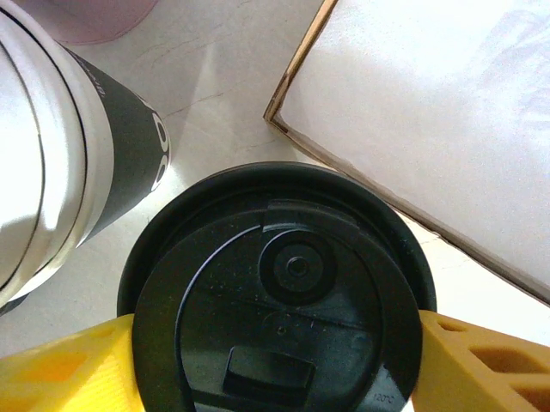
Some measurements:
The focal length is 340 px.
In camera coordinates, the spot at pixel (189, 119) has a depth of 19.0 centimeters.
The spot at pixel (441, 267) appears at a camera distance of 20.2 centimeters.
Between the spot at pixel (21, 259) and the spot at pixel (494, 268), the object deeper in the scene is the spot at pixel (494, 268).
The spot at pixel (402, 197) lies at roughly 16.3 centimeters from the camera.
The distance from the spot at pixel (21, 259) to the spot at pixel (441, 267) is 20.5 centimeters.
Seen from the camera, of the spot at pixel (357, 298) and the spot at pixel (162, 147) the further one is the spot at pixel (162, 147).
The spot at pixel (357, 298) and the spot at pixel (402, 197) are 9.8 centimeters apart.
